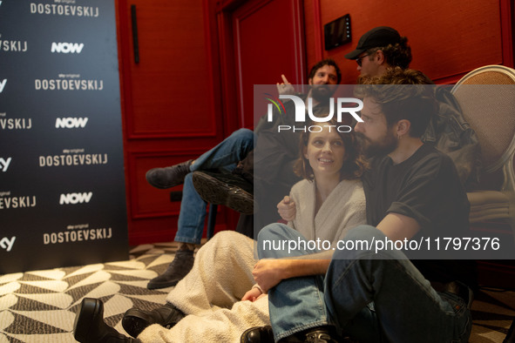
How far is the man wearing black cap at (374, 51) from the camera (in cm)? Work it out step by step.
Edge pixels: (344, 58), (408, 43)
Actual size ≈ 27.8 cm
Size in the image = √((408 - 344)² + (58 - 43)²) = 66 px
Focal length ≈ 450 px
Distance = focal length · actual size / size in the image = 450 · 27.8 / 66 = 189.5 cm
